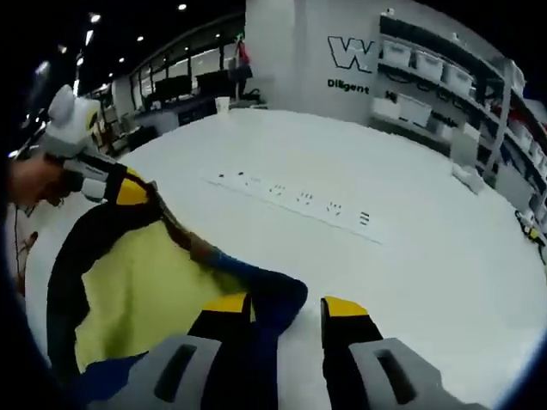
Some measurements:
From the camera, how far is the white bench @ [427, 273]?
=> 14.4 cm
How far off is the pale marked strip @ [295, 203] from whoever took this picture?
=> 24.1 cm
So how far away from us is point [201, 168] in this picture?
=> 32.7 cm
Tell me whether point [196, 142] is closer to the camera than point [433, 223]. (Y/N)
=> N
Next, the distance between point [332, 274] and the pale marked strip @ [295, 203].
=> 11.1 cm
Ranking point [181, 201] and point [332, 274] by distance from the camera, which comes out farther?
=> point [181, 201]
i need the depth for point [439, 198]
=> 26.1 cm
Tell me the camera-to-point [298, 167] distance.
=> 32.1 cm
